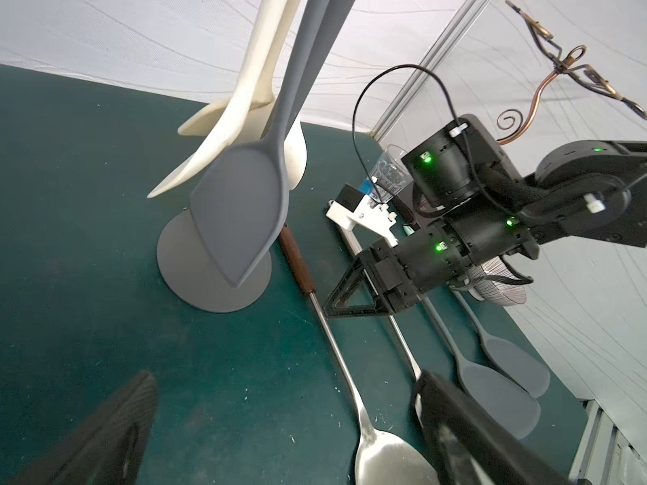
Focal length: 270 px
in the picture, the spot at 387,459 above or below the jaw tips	below
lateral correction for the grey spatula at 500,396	right
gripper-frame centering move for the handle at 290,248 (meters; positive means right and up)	[0.004, -0.094]
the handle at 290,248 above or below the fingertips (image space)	above
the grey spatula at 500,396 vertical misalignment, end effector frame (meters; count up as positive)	-0.261
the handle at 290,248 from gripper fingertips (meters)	0.274
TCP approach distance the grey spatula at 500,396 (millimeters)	172
